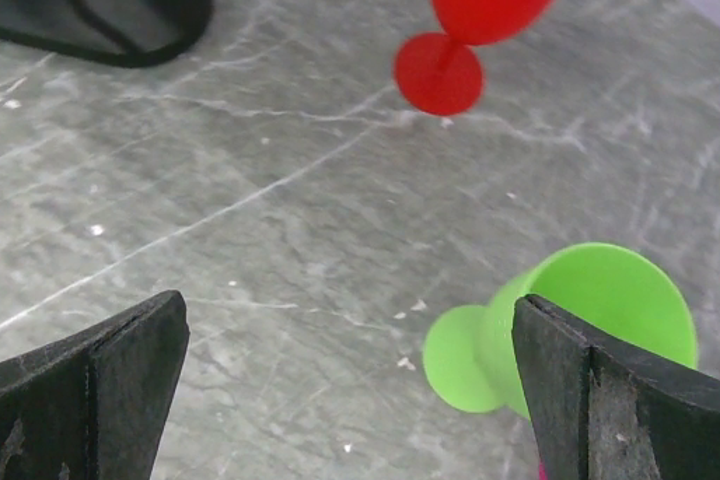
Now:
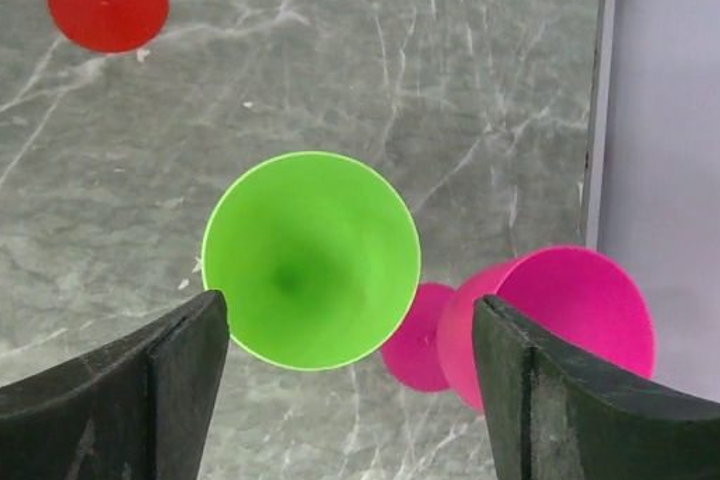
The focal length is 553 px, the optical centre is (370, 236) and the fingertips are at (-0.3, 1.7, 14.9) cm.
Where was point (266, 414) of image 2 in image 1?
[418, 463]
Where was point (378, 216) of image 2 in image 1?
[639, 319]
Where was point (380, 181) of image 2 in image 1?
[665, 283]
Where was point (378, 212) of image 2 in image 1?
[641, 315]
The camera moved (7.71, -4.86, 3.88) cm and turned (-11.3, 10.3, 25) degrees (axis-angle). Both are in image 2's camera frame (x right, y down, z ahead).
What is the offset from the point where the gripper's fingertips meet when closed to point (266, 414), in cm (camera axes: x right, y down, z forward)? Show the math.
In image 1: (418, 463)
Lens distortion: small
With the camera's turn undone = (418, 463) rotated by (11.3, -10.3, -25) degrees = (384, 327)
Parallax in x = 384 - 266 = 118 px
Pixels from centre = 384 - 370 = 14 px
Depth = (focal length * move right - pixels from centre * move ahead) / parallax = (553 * 7.71 - 14 * 3.88) / 118 = (4263.63 - 54.32) / 118 = 4209.31 / 118 = 35.7 cm
Right of the camera = (x - centre x) * depth / focal length = (266 - 370) * 35.7 / 553 = -6.7 cm
Down from the camera = (y - centre y) * depth / focal length = (414 - 236) * 35.7 / 553 = 11.5 cm
Offset = (right, down, depth) - fingertips = (-6.7, 11.5, 35.7) - (-0.3, 1.7, 14.9) = (-6.4, 9.8, 20.8) cm
Between the fingers? no
